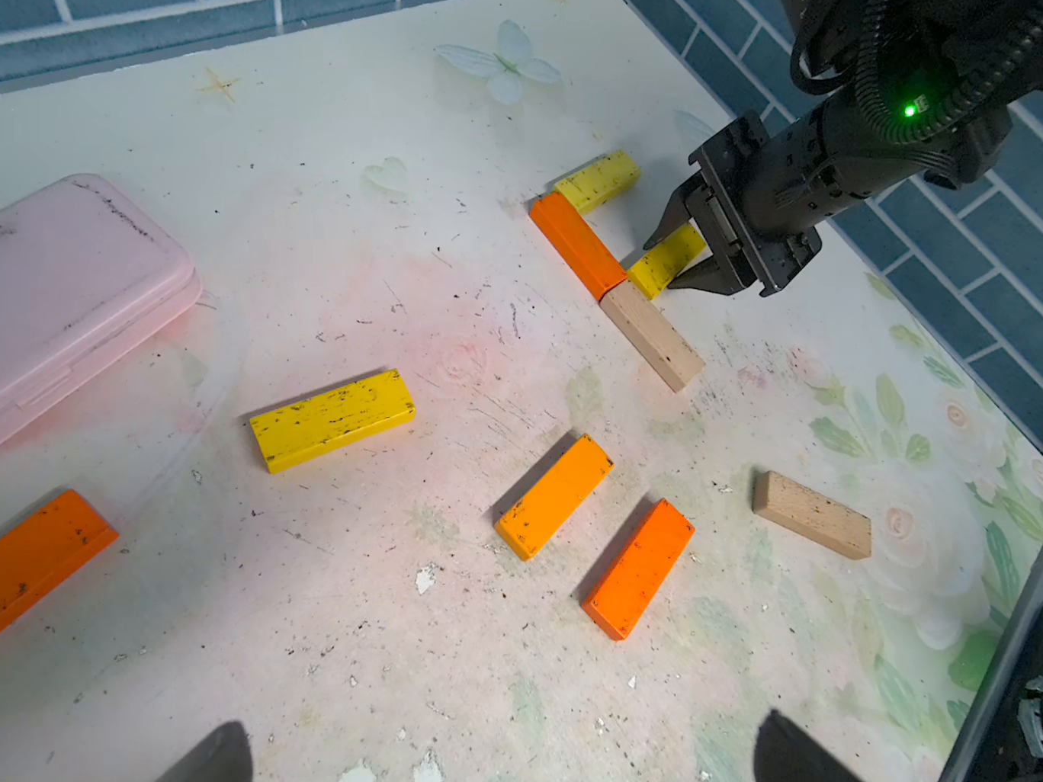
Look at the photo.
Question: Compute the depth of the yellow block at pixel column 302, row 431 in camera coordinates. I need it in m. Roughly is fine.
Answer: 0.29 meters or so.

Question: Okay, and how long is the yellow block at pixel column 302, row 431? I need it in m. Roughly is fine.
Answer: 0.09 meters.

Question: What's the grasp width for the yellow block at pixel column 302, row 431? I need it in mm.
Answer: Somewhere near 32 millimeters.

